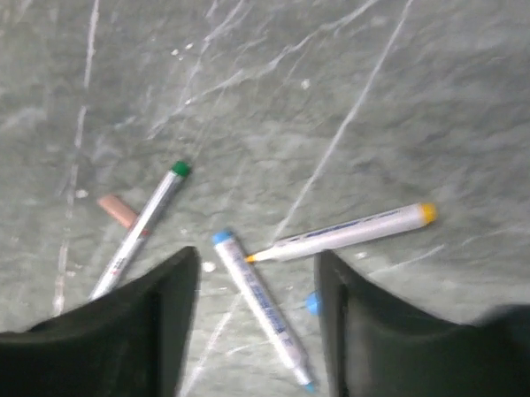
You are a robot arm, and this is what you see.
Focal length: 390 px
### To drag a selection box from the center of the blue cap at pixel (221, 236) to the center of the green cap at pixel (182, 168) in top-origin pixel coordinates, would the y displacement be positive or negative?
Negative.

### Would shoving the green cap at pixel (182, 168) leftward bring it closer to the middle of the picture?
No.

### In image coordinates where y increases downward, which object has the bigger y value: the blue cap at pixel (221, 236) or the green cap at pixel (182, 168)?
The blue cap.

### Would a gripper entering from the right border of the photo reach the green cap at pixel (182, 168) sooner than one entering from the left border?
No.

